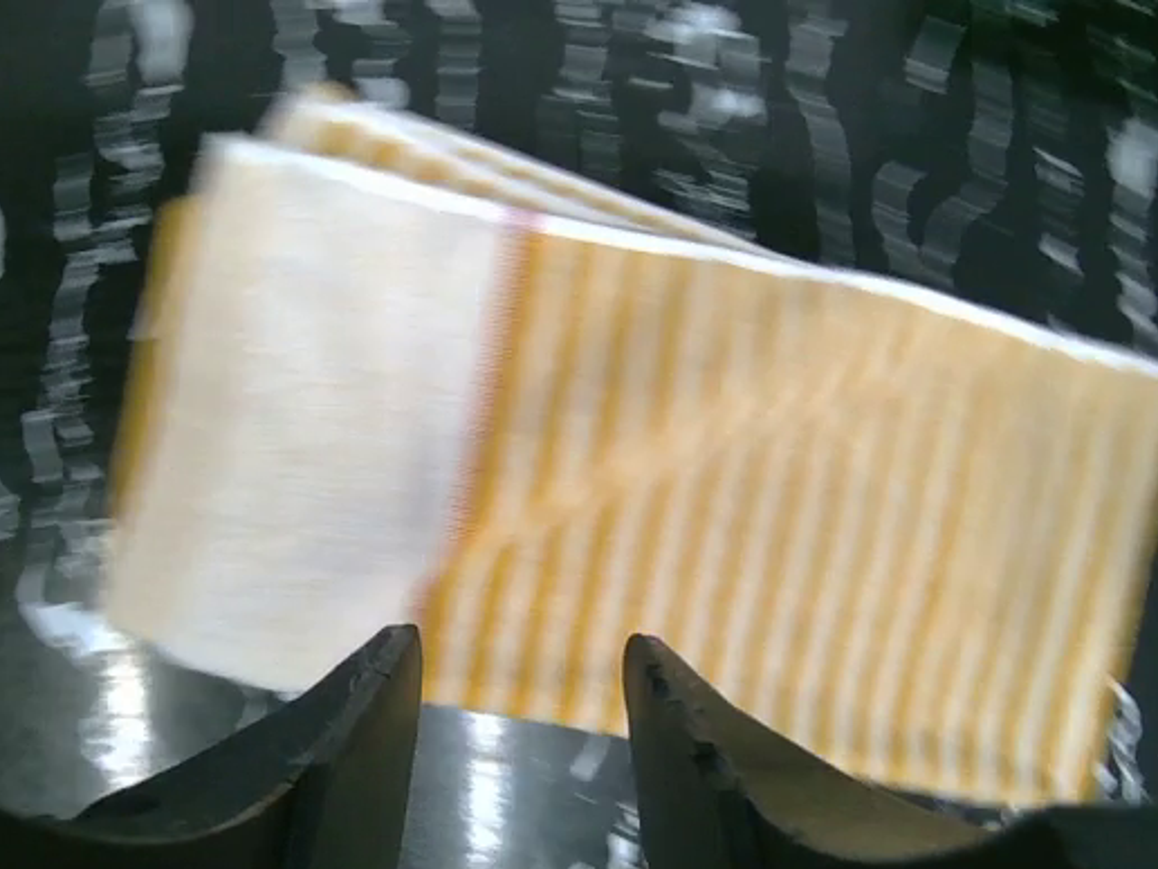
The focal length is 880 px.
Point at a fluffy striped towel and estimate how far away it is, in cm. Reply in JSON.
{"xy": [546, 436], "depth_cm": 27.8}
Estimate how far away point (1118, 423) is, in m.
0.328
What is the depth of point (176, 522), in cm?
24.9
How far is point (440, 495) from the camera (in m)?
0.270
